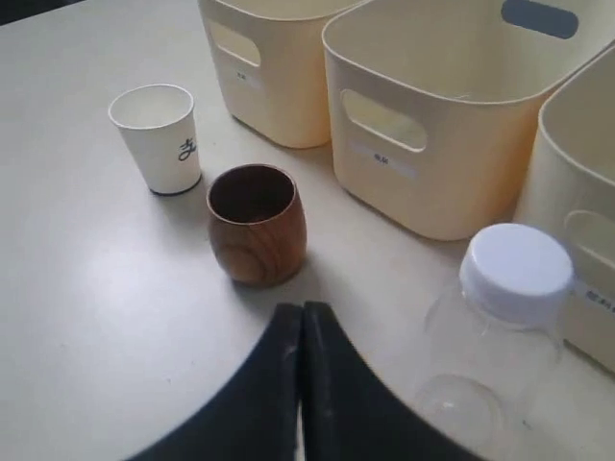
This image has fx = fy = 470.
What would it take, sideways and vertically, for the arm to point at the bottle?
81 mm right / 52 mm down
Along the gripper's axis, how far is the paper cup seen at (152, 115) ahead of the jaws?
360 mm
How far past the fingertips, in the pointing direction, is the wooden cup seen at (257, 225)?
192 mm
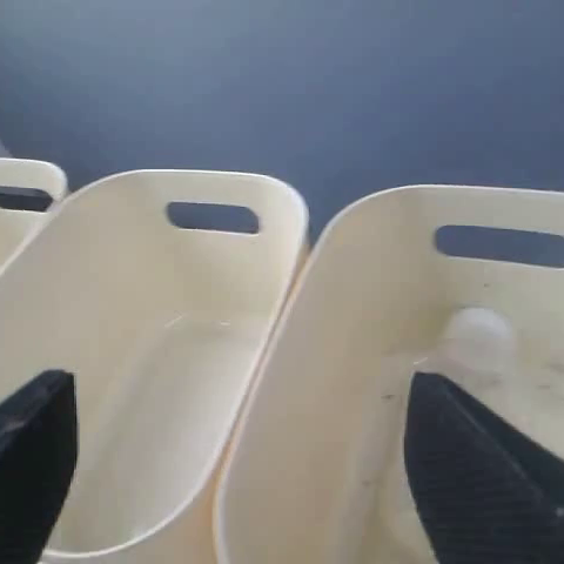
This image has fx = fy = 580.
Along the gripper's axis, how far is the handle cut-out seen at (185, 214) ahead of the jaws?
332 mm
